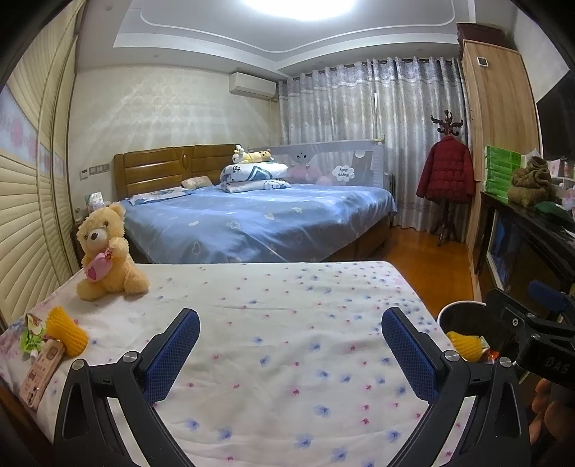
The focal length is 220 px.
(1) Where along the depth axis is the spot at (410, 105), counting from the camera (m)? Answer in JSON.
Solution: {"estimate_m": 1.93}
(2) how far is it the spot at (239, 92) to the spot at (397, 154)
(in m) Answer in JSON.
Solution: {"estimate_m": 2.34}
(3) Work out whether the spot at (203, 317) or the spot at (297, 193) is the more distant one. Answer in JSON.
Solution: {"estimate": "spot at (297, 193)"}
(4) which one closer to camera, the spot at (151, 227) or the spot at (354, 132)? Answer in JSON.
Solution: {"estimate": "spot at (151, 227)"}
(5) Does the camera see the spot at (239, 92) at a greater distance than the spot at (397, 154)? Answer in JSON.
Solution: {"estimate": true}
